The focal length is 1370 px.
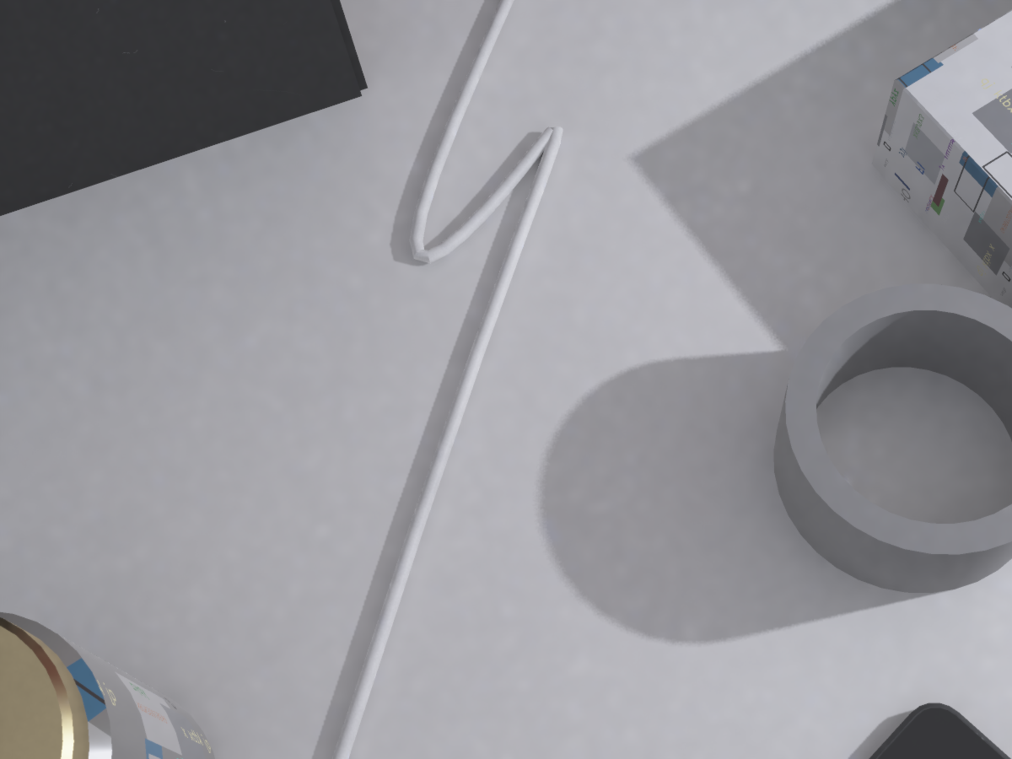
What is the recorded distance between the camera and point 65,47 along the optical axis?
19.78 inches

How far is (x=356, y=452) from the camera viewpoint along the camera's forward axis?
0.517 meters

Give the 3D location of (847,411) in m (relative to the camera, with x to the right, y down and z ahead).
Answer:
(0.126, 0.012, 0.505)

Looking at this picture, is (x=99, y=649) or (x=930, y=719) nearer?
(x=930, y=719)

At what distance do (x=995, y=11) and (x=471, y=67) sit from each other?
0.219 m

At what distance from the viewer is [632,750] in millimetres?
464

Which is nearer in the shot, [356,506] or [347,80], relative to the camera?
[356,506]

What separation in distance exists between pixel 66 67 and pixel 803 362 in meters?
0.291

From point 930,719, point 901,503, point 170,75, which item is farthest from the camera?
point 170,75

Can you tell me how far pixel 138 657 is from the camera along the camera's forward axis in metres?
0.494

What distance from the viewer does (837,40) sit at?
0.570 meters

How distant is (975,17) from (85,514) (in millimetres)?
411

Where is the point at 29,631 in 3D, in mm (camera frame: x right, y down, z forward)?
(-134, 71, 383)

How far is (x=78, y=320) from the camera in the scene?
0.552 metres

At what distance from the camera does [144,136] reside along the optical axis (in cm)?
56.0

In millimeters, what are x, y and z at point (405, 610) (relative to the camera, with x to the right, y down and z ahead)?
(-36, 83, 491)

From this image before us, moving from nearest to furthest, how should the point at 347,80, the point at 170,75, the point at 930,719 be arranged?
the point at 930,719, the point at 170,75, the point at 347,80

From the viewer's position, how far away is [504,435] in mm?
514

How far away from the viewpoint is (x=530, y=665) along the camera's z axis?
1.570 ft

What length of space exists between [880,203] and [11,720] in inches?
14.41

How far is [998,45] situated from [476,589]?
0.272m

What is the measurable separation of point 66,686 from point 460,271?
0.791ft
